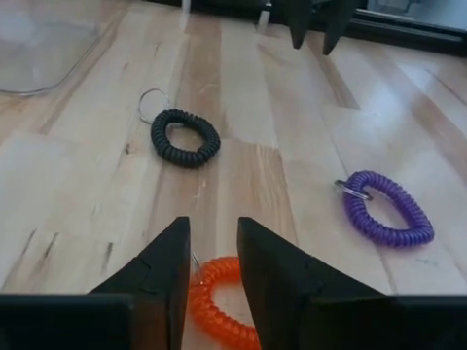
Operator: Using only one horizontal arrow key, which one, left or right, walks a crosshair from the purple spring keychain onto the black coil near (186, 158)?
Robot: left
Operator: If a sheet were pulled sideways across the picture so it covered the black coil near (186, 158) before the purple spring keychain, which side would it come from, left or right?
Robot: left
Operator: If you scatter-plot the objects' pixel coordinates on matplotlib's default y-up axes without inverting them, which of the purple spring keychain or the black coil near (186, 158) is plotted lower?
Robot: the black coil
